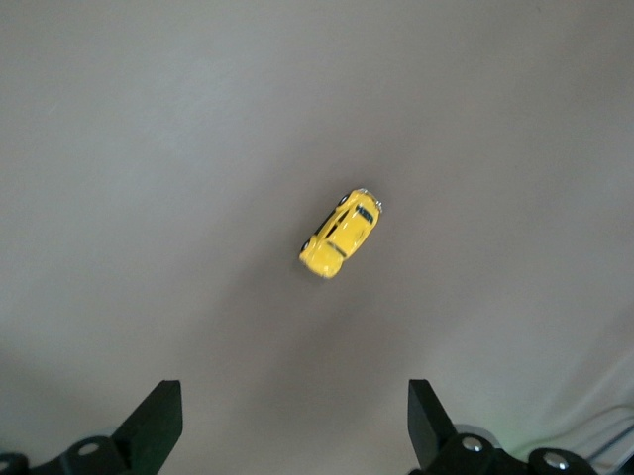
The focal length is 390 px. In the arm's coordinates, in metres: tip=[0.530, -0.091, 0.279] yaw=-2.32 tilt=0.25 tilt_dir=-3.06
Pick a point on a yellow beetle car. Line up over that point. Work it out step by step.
Yellow beetle car: at (351, 222)
Spot straight below the gripper: (263, 235)
Error right in the picture ≈ 0.092 m
Error up in the picture ≈ 0.017 m
Picture right, in the arm's axes = (cos(yaw), sin(yaw)) = (cos(-2.32), sin(-2.32)) = (-0.681, -0.732)
Picture up, in the arm's axes = (-sin(yaw), cos(yaw)) = (0.732, -0.681)
Move = error right × picture right + error up × picture up = 0.092 × (-0.681, -0.732) + 0.017 × (0.732, -0.681) = (-0.050, -0.079) m
Target = tip + move = (0.530, -0.091) + (-0.050, -0.079) = (0.480, -0.170) m
Length of the move = √((-0.050)² + (-0.079)²) = 0.093 m
Lined up before the move (within 0.02 m)? 0.093 ≥ 0.02, so no
